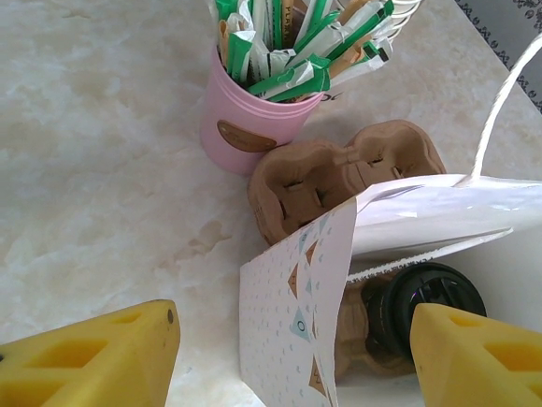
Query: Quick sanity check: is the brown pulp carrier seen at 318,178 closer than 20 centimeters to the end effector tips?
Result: no
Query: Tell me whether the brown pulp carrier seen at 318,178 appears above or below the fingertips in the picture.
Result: above
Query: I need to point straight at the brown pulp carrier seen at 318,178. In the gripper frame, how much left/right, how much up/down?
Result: 2.4 centimeters right and 9.5 centimeters down
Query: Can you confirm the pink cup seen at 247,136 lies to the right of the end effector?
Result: no
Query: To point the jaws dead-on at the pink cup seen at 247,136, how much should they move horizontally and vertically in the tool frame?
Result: 4.5 centimeters left and 3.6 centimeters down
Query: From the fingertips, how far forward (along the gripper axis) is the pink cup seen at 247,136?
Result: 25.4 centimeters
